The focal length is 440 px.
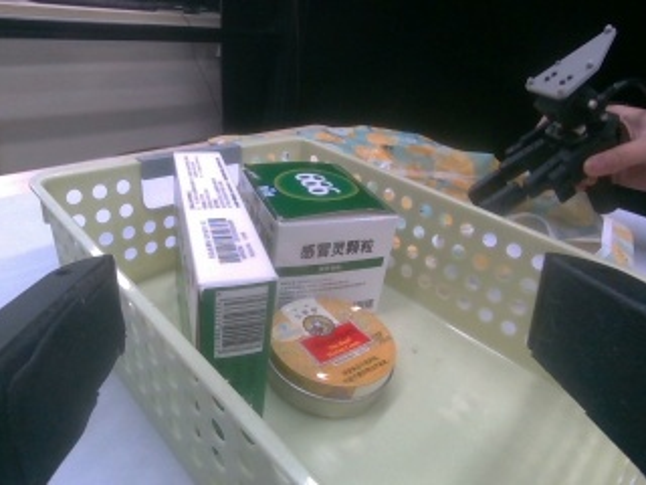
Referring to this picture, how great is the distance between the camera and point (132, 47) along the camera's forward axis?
58.75 inches

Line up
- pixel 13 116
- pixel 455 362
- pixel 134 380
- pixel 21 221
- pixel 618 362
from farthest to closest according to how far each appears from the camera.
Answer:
pixel 13 116, pixel 21 221, pixel 455 362, pixel 134 380, pixel 618 362

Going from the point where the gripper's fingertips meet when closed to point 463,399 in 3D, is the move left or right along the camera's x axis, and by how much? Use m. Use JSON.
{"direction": "right", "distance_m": 0.078}

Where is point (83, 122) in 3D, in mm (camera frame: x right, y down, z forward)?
(-840, -422, 1462)

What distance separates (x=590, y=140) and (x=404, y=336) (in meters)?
0.270

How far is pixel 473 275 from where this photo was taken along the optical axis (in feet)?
0.940

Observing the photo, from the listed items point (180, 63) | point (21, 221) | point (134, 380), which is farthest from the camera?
point (180, 63)

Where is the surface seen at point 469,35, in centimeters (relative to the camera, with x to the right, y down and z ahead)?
(31.5, -45.0, 98.1)

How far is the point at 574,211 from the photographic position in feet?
1.610

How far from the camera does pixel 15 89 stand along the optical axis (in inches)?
49.46

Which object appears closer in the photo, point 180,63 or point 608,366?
point 608,366

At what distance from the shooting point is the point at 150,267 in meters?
0.295

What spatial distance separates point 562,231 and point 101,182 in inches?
17.06

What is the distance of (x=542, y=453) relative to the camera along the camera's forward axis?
0.228m

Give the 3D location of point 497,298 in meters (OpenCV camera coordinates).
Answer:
(0.106, 0.034, 0.279)

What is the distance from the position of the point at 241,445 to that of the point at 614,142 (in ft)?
1.387

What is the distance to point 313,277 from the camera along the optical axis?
0.261 meters

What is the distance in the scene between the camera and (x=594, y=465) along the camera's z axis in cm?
22.7

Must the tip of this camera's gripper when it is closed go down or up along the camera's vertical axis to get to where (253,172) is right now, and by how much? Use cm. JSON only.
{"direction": "up", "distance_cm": 5.4}

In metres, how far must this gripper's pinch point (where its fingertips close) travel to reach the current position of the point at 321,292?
0.156

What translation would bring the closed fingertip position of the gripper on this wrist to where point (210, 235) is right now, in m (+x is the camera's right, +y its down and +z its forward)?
(-0.045, -0.010, 0.063)

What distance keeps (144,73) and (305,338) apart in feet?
5.354

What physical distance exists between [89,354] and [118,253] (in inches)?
8.82

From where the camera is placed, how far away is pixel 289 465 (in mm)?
110

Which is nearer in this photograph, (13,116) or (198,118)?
(13,116)

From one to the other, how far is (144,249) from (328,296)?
0.128m

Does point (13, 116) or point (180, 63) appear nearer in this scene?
point (13, 116)
